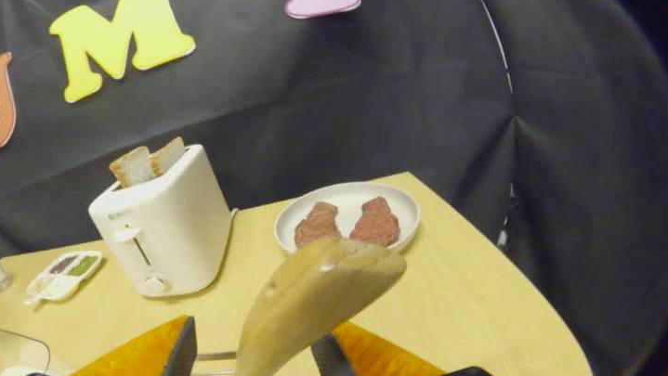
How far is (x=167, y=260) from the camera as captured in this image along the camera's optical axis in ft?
0.966

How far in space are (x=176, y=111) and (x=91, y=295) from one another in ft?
1.451

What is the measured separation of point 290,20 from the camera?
20.48 inches

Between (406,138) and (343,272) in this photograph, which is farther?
(406,138)

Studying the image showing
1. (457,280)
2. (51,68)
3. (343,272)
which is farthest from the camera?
(51,68)

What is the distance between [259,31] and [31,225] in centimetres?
83.4

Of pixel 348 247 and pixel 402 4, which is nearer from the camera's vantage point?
pixel 348 247

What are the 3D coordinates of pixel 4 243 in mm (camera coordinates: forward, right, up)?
(466, -985, -187)

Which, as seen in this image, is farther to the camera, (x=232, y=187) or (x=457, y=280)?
(x=232, y=187)

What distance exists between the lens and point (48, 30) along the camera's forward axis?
0.381m

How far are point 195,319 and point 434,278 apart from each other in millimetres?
276

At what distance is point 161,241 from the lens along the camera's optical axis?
0.935 ft

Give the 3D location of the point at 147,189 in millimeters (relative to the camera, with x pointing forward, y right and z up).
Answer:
(278, -201, 0)

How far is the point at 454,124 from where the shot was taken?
680 millimetres

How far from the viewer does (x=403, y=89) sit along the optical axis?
2.045ft

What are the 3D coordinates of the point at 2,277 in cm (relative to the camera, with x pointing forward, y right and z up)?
(30.4, -69.1, -21.9)

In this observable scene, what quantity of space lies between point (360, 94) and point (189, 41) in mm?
382

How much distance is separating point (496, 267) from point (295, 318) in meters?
0.312

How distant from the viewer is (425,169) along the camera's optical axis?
710mm

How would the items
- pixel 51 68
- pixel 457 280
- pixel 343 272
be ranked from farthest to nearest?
pixel 51 68 → pixel 457 280 → pixel 343 272

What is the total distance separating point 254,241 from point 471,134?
602mm

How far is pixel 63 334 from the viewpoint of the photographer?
227mm

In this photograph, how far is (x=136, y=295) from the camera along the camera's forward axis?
32.1 centimetres
